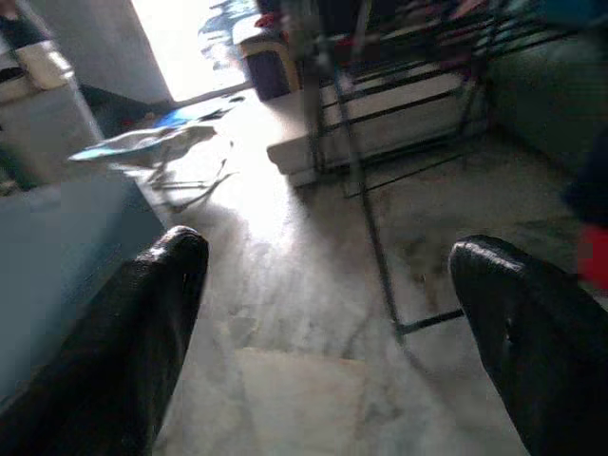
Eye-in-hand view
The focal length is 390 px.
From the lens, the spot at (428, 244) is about 113.0 centimetres away.
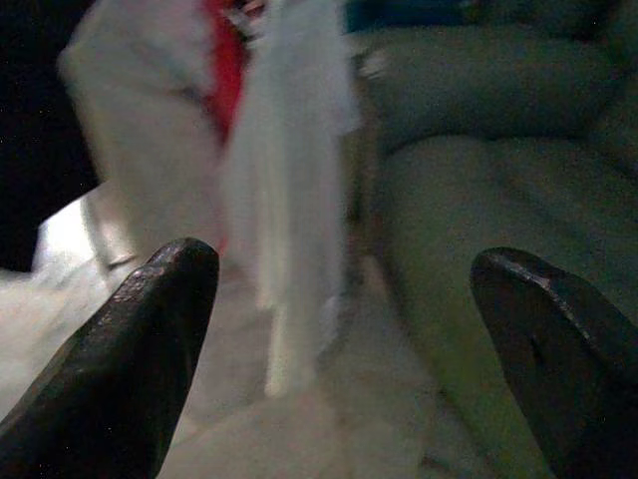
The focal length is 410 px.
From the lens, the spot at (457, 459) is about 80.1 centimetres away.
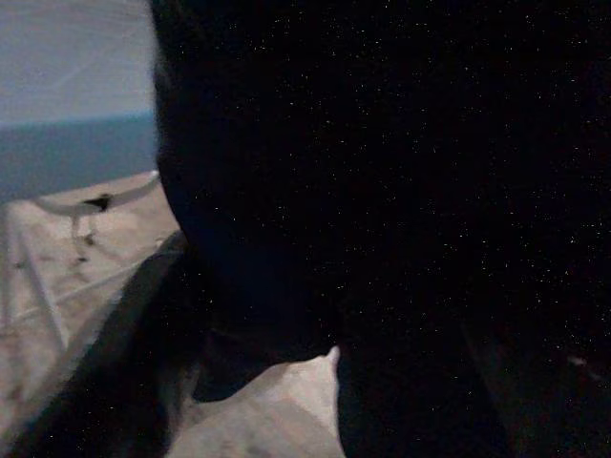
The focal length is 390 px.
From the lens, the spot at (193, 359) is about 6.9 centimetres away.
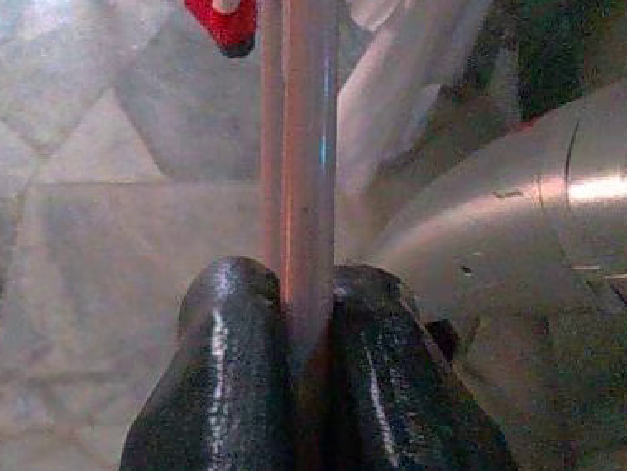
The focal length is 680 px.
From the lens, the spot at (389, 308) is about 7.7 centimetres away.
